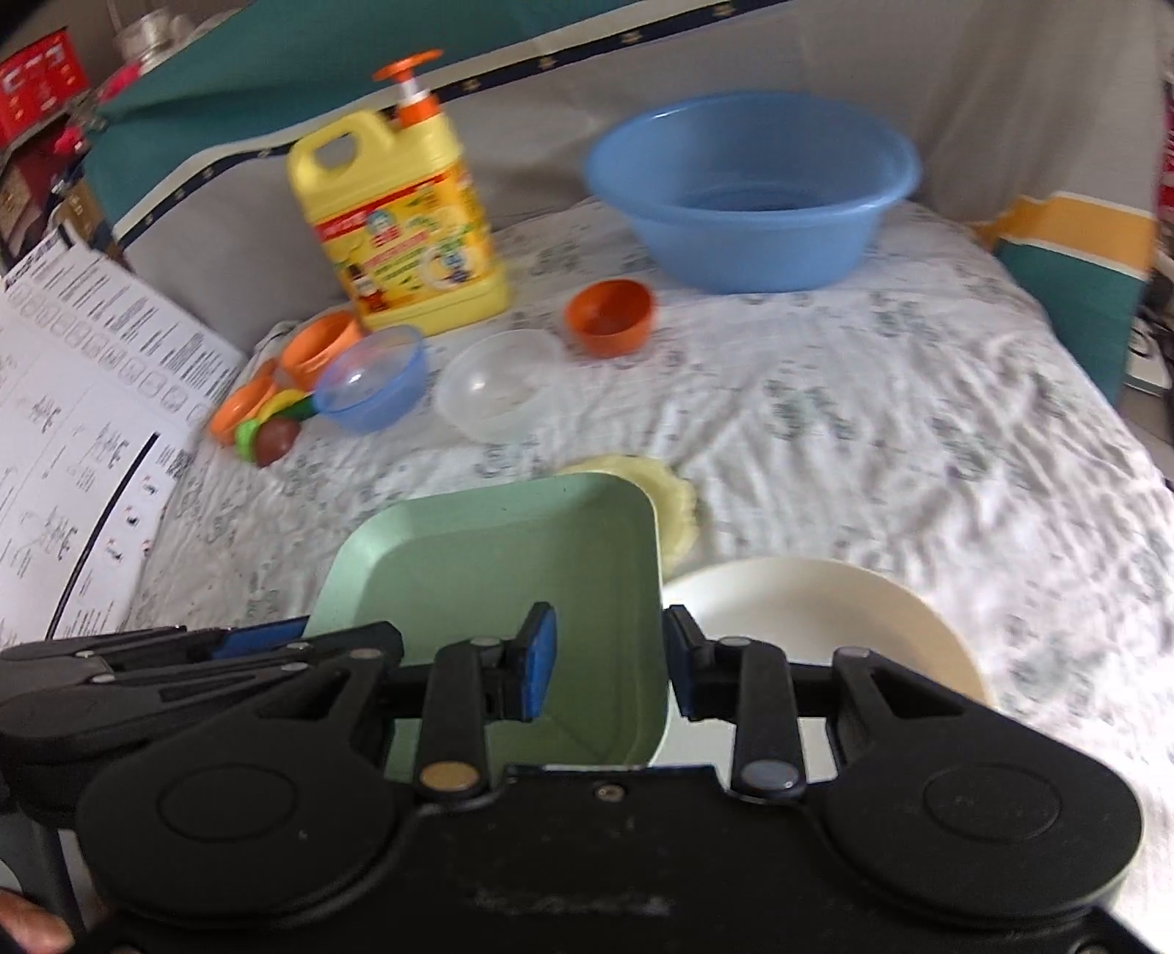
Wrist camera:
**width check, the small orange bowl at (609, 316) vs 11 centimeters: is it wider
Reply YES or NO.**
NO.

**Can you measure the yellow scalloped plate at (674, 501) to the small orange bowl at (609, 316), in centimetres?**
18.1

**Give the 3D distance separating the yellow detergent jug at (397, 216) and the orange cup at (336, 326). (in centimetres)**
17.6

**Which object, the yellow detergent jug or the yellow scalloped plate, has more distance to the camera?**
yellow detergent jug

